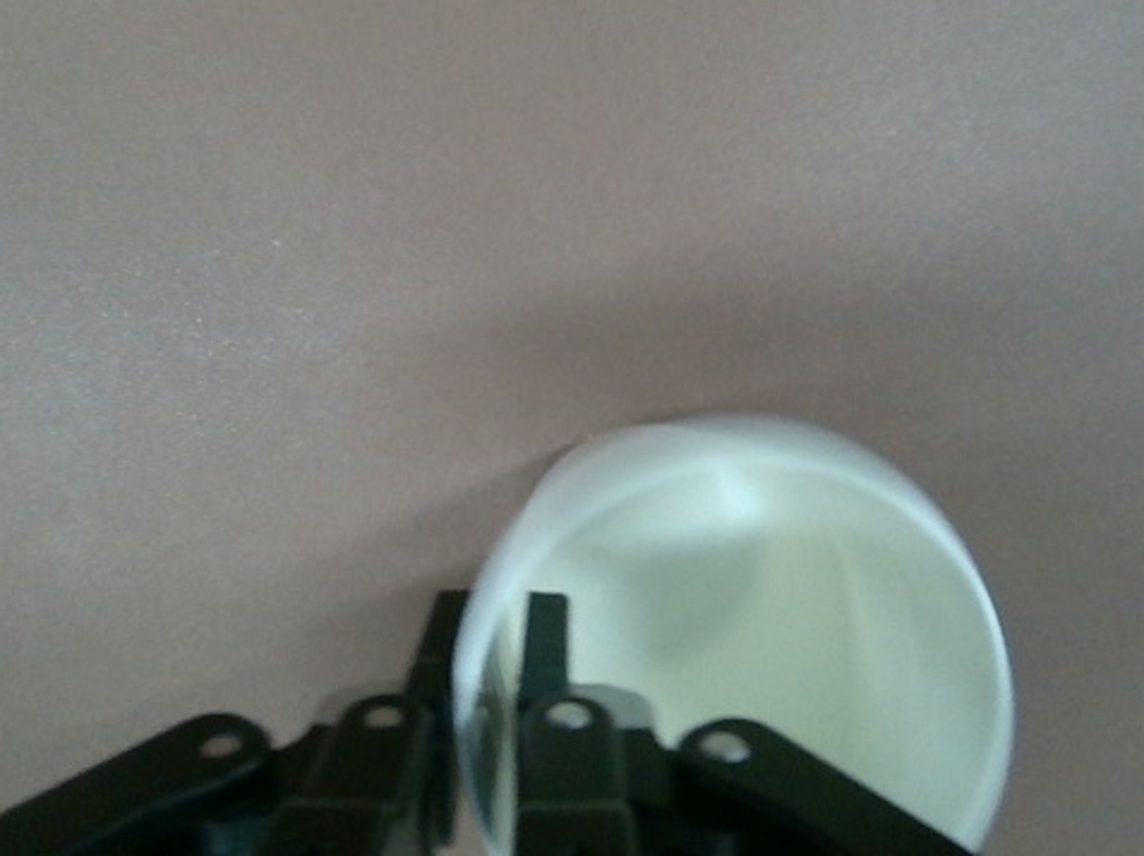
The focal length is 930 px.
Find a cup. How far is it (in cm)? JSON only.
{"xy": [749, 564], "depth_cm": 20.2}
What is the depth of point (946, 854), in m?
0.092
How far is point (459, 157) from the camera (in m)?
0.210
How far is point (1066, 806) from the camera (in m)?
0.212
